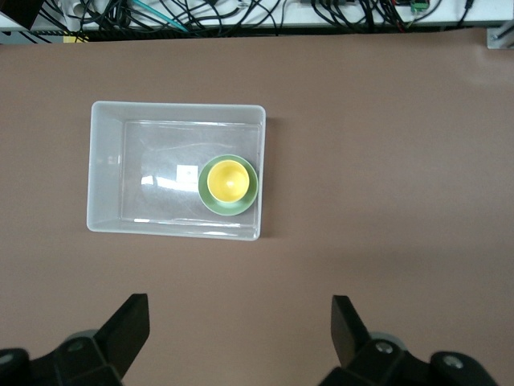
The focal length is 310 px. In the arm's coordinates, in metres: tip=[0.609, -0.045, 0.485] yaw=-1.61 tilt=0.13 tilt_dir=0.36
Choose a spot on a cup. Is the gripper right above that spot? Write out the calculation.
Cup: at (229, 179)
Going straight down, the gripper lands at: (267, 234)
Gap right in the picture ≈ -0.067 m
Gap up in the picture ≈ 0.108 m
Picture right, in the arm's axes = (cos(yaw), sin(yaw)) = (cos(-1.61), sin(-1.61)) = (-0.039, -0.999)
Picture up, in the arm's axes = (-sin(yaw), cos(yaw)) = (0.999, -0.039)
Move = gap right * picture right + gap up * picture up = -0.067 * (-0.039, -0.999) + 0.108 * (0.999, -0.039) = (0.111, 0.063) m
New position = tip + move = (0.609, -0.045) + (0.111, 0.063) = (0.720, 0.018) m
Length of the move = sqrt(0.111^2 + 0.063^2) = 0.128 m
Lined up (within 0.02 m)? 0.128 >= 0.02, so no
